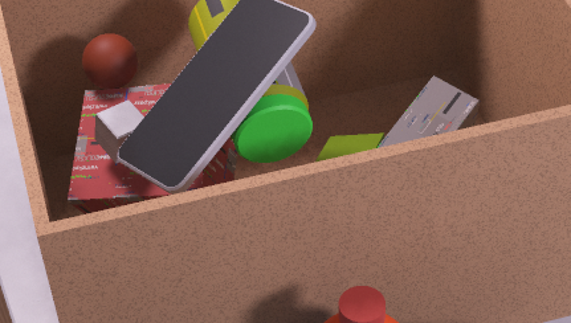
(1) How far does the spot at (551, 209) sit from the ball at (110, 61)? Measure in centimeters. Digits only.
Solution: 34.7
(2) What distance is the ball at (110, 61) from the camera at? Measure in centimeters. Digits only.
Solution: 101.8
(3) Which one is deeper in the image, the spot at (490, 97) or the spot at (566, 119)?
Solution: spot at (490, 97)
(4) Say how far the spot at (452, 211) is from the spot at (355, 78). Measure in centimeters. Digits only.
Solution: 32.2
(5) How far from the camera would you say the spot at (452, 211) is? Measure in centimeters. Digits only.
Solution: 89.7
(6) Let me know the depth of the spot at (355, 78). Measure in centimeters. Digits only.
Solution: 119.6
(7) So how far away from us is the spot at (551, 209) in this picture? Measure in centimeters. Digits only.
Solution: 92.6
